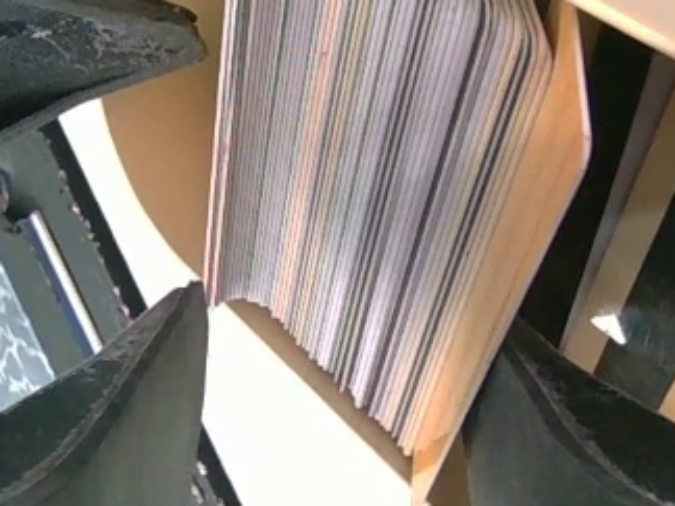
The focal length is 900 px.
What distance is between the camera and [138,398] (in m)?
0.10

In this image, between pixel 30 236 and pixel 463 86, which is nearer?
pixel 463 86

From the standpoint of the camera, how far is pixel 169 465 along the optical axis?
115 mm

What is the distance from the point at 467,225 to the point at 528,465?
40 millimetres

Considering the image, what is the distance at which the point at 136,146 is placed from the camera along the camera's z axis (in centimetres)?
20.0

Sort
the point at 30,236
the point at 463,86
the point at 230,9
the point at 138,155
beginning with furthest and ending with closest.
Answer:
the point at 30,236, the point at 138,155, the point at 230,9, the point at 463,86

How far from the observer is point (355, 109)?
13.5 centimetres

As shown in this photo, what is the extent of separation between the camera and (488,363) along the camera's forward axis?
0.400ft

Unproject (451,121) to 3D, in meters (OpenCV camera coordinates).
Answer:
(0.016, -0.018, 0.123)

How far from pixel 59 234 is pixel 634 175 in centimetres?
28.6

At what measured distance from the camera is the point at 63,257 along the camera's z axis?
0.39m

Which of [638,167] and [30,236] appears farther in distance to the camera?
[30,236]

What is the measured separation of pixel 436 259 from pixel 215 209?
0.157 feet

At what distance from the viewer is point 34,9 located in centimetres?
16.0

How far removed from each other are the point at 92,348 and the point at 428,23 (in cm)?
31.5

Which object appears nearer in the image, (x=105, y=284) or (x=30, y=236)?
(x=105, y=284)

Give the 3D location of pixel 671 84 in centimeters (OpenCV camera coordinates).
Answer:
(5.1, -2.6, 13.5)

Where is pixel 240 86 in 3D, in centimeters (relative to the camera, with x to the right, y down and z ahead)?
(-1.6, -2.8, 15.0)

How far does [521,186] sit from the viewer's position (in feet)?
0.39

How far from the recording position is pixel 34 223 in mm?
391

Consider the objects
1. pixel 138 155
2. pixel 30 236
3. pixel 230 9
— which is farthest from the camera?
pixel 30 236

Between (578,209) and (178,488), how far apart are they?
8.4cm

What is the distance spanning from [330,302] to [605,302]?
5.0cm
